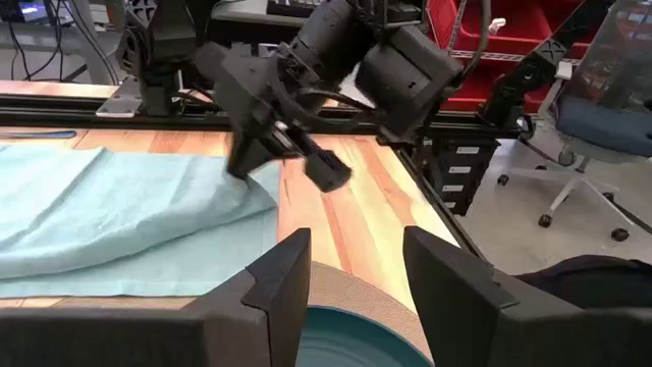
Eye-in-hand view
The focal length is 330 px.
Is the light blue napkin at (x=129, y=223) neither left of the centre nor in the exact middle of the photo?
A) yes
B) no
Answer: B
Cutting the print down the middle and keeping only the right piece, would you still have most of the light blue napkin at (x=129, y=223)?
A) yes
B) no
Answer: B
